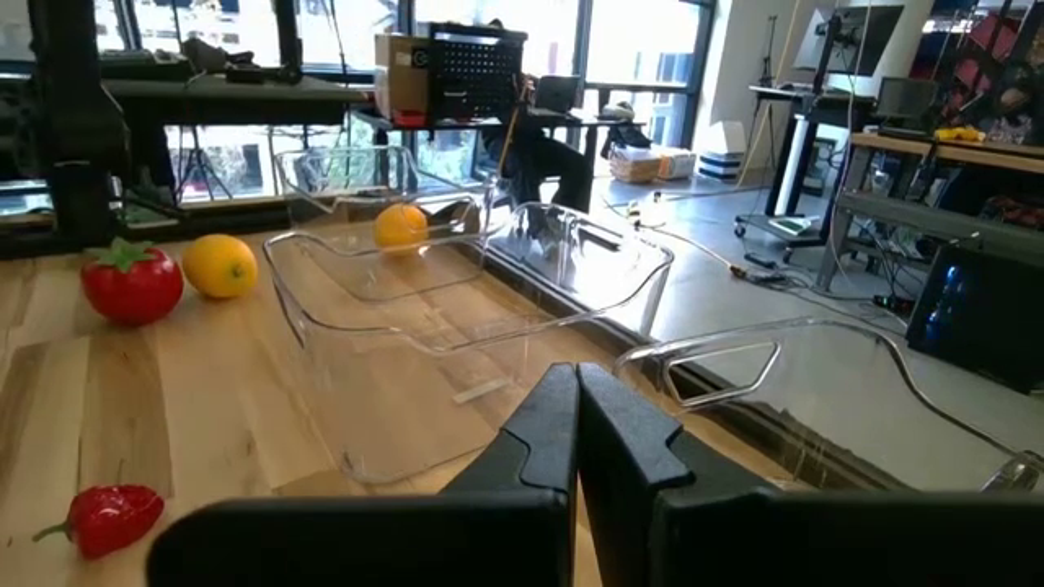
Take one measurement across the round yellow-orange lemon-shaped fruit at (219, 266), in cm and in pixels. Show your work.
Physical span ≈ 5.8 cm
Edge pixels: (219, 235), (219, 297)
Span in the image = 297 − 235 = 62 px
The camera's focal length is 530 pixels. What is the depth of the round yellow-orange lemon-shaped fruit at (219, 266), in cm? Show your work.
Distance = focal length × physical span ÷ span in the image = 530 × 5.8 ÷ 62 = 49.6 cm
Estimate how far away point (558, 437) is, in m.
0.071
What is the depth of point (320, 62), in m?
3.165
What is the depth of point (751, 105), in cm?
573.9
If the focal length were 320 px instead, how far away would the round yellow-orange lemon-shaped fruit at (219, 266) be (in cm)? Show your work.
Distance = focal length × physical span ÷ span in the image = 320 × 5.8 ÷ 62 = 29.9 cm
